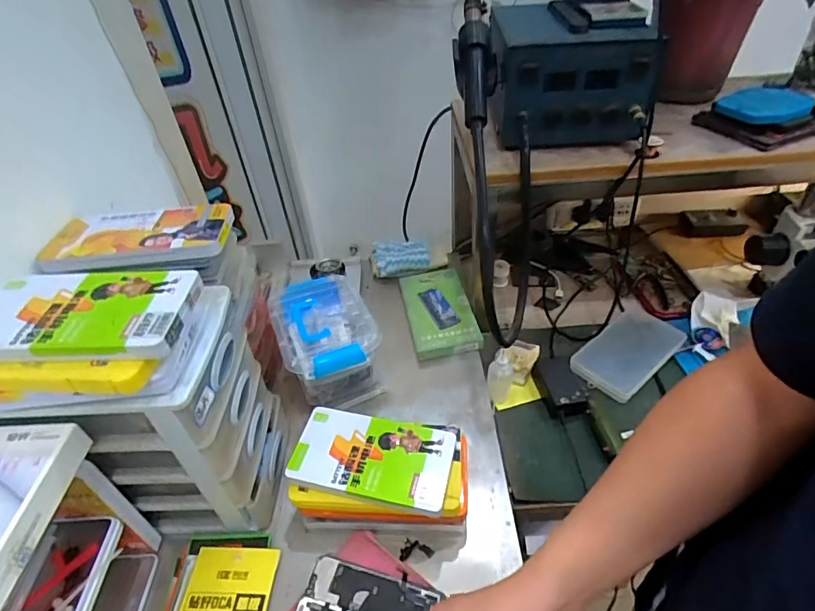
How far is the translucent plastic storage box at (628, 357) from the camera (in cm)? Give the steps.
Opposite edges: (593, 387), (660, 319)
Physical span: about 15.2 cm
Apparent span = sqrt((660 - 593)^2 + (387 - 319)^2) = 95 px
Focal length: about 470 px
Depth = focal length * physical span / apparent span = 470 * 15.2 / 95 = 75.2 cm
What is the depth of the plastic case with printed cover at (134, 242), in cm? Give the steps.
Opposite edges: (48, 242), (230, 237)
Physical span: about 21.5 cm
Apparent span = sqrt((230 - 48)^2 + (242 - 237)^2) = 182 px
Depth = focal length * physical span / apparent span = 470 * 21.5 / 182 = 55.5 cm
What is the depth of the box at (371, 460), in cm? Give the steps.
Opposite edges: (298, 439), (449, 473)
Physical span: about 17.6 cm
Apparent span = sqrt((449 - 298)^2 + (473 - 439)^2) = 155 px
Depth = focal length * physical span / apparent span = 470 * 17.6 / 155 = 53.4 cm
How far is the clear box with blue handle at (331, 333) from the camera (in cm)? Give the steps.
Opposite edges: (334, 275), (334, 407)
Physical span: about 19.4 cm
Apparent span = 407 - 275 = 132 px
Depth = focal length * physical span / apparent span = 470 * 19.4 / 132 = 69.1 cm
